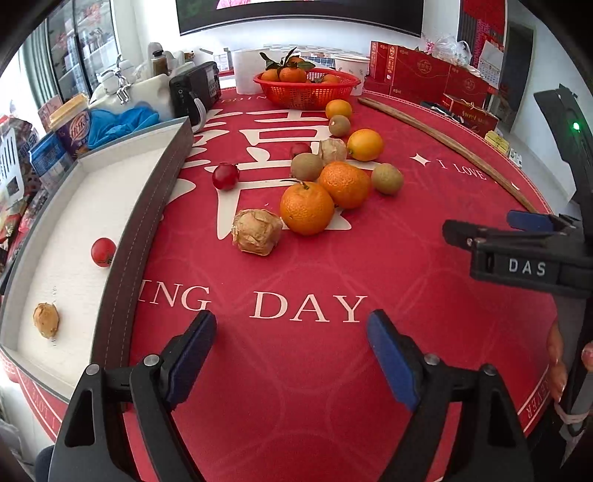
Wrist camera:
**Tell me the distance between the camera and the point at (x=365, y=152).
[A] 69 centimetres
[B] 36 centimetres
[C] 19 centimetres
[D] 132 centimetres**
C

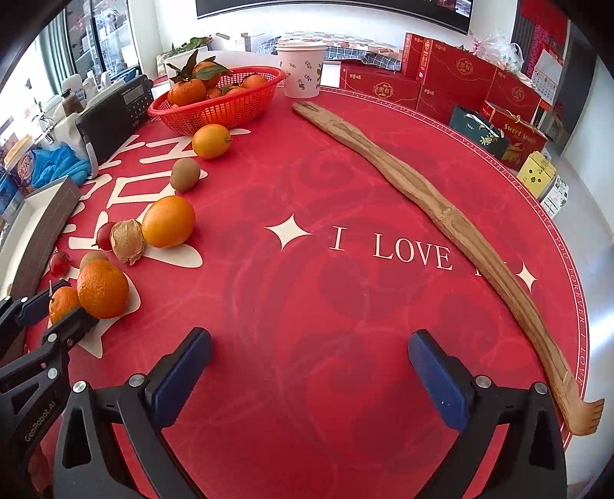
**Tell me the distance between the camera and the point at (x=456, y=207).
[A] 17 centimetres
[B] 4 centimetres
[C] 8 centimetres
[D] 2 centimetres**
A

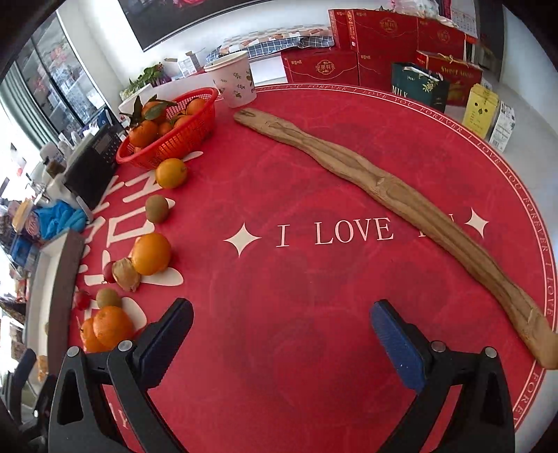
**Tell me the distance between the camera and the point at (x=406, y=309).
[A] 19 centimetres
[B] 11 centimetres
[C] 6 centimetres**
B

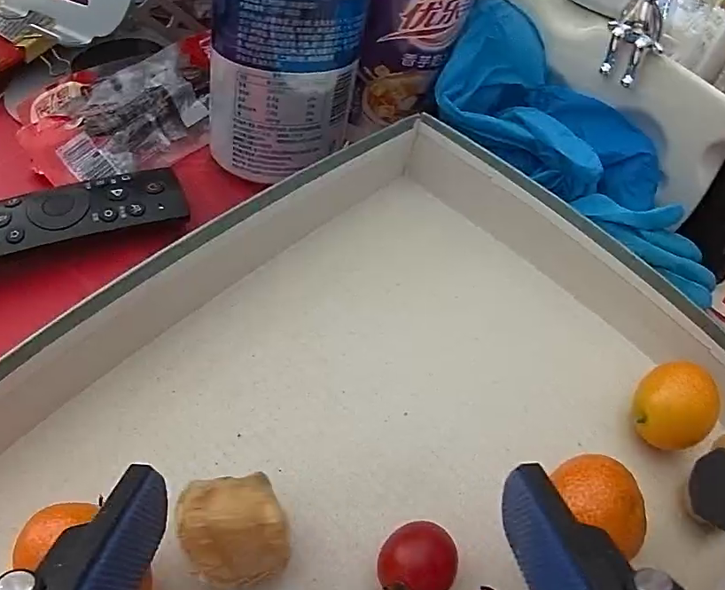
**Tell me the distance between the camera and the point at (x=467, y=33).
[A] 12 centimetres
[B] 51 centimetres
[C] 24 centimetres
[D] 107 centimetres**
C

